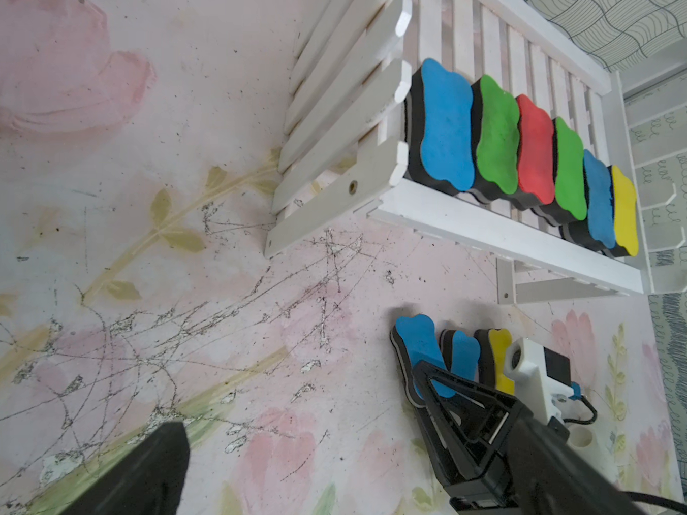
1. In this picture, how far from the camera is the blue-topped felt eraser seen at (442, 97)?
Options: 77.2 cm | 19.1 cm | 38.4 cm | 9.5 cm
19.1 cm
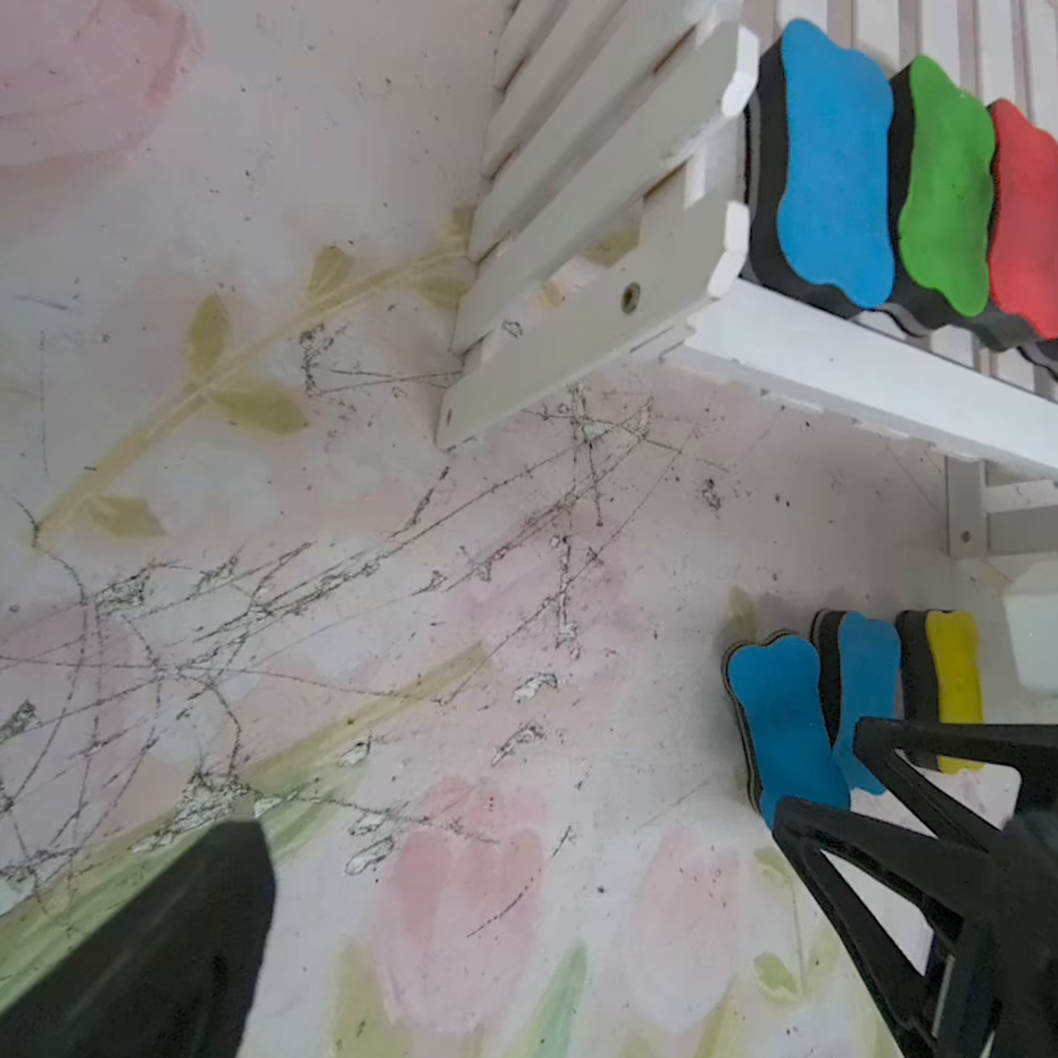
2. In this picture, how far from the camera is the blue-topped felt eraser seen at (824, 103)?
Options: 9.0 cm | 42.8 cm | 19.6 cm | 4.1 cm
19.6 cm
